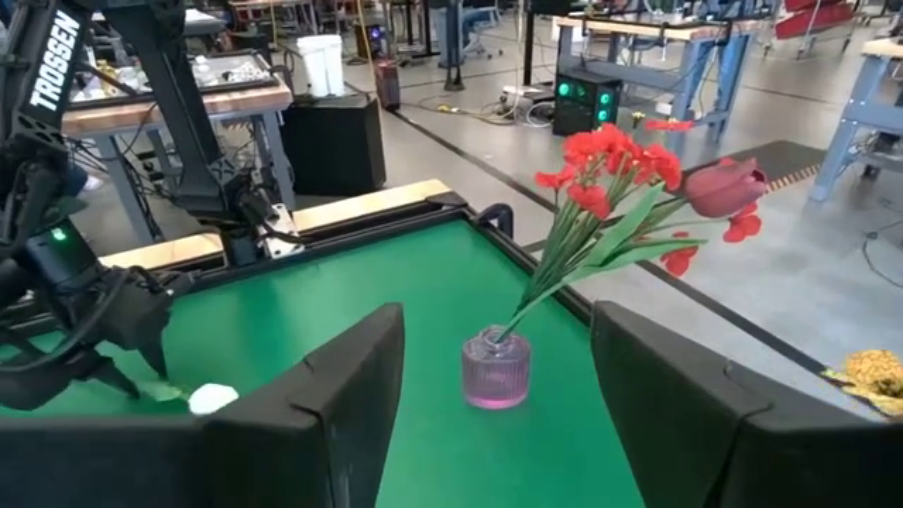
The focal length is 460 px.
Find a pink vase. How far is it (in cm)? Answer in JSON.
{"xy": [495, 370], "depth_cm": 44.6}
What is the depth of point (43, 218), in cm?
38.5
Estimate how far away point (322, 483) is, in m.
0.061
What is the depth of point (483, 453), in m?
0.434
